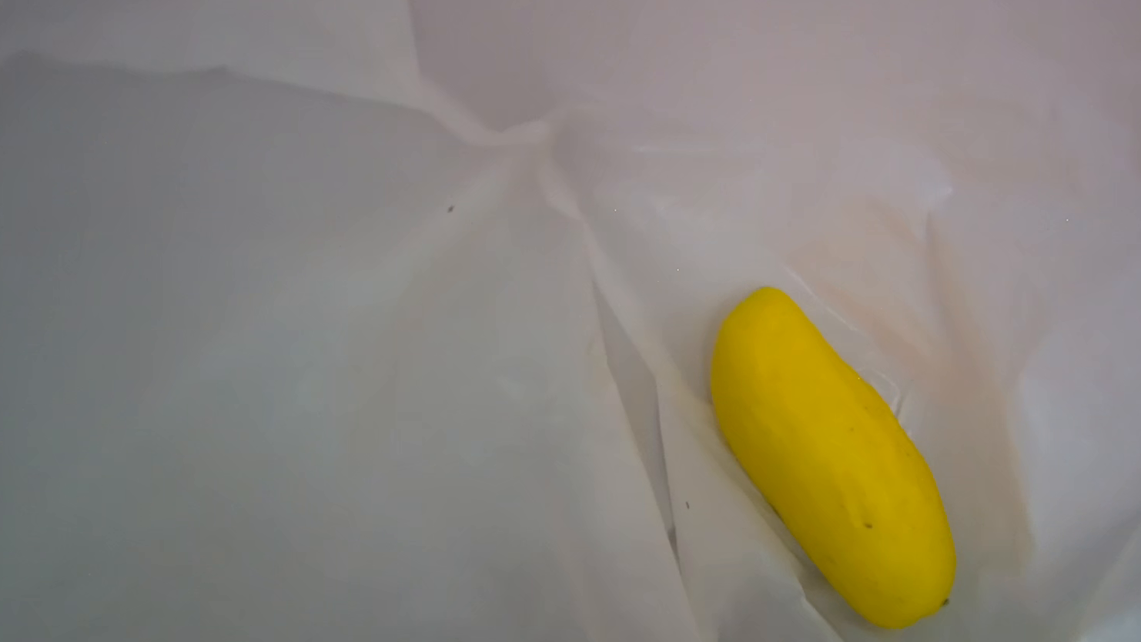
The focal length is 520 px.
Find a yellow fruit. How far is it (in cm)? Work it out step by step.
Position in the image: (827, 453)
Opposite edges: (772, 505), (893, 415)
Apparent size = √((893 - 772)² + (505 - 415)²) = 151 px
Real size ≈ 5.6 cm
Distance = focal length · real size / apparent size = 520 · 5.6 / 151 = 19.3 cm
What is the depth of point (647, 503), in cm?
20.2
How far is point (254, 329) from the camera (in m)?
0.196
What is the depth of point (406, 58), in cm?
27.5
